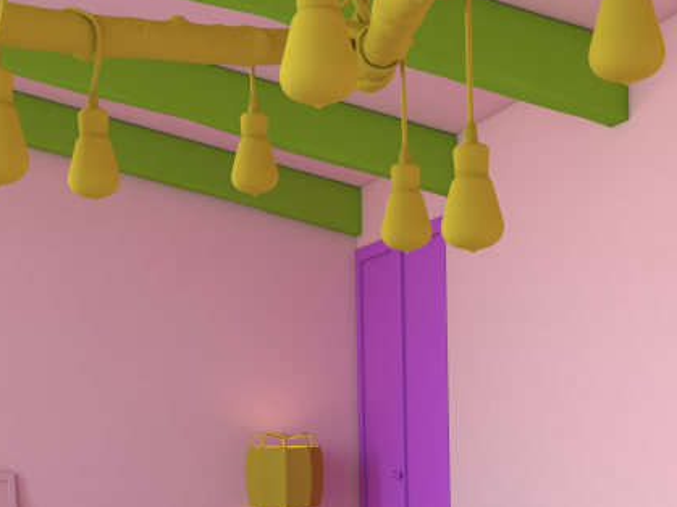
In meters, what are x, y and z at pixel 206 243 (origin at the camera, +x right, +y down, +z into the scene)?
(-0.79, -0.06, 8.54)

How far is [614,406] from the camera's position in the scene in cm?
526

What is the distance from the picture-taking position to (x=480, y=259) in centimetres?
665

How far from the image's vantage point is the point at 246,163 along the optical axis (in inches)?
121

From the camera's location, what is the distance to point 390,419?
8.08 metres

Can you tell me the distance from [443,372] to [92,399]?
2.29 metres

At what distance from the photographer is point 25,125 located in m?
8.21

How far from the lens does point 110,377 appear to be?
8.32 metres

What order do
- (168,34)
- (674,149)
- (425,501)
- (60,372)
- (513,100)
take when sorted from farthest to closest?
(60,372)
(425,501)
(513,100)
(674,149)
(168,34)

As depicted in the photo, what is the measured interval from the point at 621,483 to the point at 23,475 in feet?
13.5

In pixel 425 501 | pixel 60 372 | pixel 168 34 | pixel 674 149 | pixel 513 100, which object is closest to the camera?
pixel 168 34

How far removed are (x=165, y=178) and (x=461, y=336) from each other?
92.0 inches

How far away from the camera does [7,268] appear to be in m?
8.23

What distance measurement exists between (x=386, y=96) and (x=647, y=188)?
1821 millimetres

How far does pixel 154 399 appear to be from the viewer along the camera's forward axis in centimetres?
837

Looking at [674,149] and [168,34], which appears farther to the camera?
[674,149]

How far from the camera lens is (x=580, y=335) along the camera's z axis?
5.56 meters

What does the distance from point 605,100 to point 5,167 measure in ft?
11.3

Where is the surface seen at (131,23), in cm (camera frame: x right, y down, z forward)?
(-41, -46, 287)

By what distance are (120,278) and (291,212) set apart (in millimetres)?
1087

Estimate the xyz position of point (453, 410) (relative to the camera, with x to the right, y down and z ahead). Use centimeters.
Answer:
(55, 77, 699)

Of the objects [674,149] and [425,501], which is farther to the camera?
[425,501]
